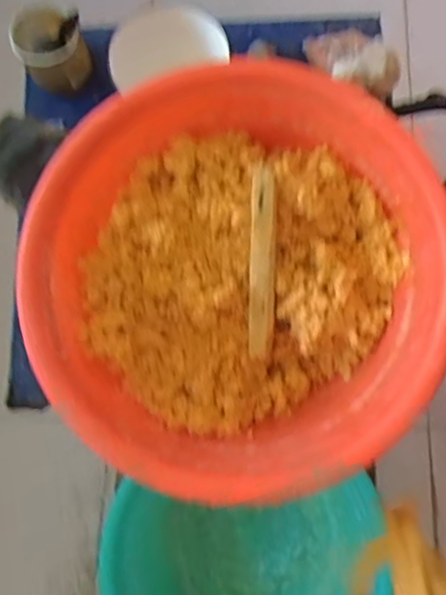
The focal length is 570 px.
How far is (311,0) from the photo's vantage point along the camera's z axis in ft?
5.169

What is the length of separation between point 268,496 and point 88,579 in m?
0.764

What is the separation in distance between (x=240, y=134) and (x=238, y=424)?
329 mm

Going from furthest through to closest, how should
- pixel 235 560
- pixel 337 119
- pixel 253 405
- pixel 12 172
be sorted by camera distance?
1. pixel 235 560
2. pixel 12 172
3. pixel 253 405
4. pixel 337 119

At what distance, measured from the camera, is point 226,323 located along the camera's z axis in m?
0.661

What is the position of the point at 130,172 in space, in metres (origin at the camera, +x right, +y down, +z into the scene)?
(-0.109, -0.147, 0.669)

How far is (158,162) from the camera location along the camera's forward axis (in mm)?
637

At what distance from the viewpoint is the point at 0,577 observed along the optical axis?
1.243 meters

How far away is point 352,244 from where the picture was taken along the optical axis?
663 mm

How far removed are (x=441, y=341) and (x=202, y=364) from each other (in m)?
0.264

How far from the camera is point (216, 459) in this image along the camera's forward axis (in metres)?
0.583

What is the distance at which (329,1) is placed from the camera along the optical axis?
158.5cm

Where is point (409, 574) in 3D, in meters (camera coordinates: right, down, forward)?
(0.172, 0.248, 0.553)

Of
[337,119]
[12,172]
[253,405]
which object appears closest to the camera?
[337,119]

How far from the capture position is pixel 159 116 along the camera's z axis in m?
0.622

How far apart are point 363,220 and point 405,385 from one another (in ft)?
0.644

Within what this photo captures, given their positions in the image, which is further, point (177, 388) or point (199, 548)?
point (199, 548)

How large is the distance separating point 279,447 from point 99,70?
0.575 metres

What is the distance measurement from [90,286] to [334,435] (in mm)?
295

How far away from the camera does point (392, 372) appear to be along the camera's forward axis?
0.592 m

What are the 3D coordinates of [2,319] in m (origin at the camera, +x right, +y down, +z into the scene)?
(-0.466, 0.040, 1.278)

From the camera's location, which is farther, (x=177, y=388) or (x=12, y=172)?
(x=12, y=172)

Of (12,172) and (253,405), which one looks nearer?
(253,405)
